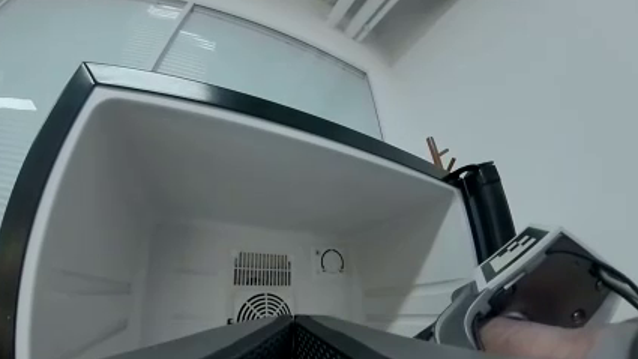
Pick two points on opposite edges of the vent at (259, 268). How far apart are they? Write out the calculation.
Physical span ≈ 8.2 cm
Endpoints: (234, 268), (290, 268)
Span in the image = 290 − 234 = 56 px
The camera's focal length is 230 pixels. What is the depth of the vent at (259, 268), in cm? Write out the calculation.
Distance from the camera = focal length × physical span ÷ span in the image = 230 × 8.2 ÷ 56 = 33.7 cm
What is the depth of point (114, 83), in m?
0.114
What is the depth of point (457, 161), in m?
0.916
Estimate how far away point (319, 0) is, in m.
1.341
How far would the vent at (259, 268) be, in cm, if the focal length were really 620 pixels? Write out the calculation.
Distance from the camera = focal length × physical span ÷ span in the image = 620 × 8.2 ÷ 56 = 90.8 cm
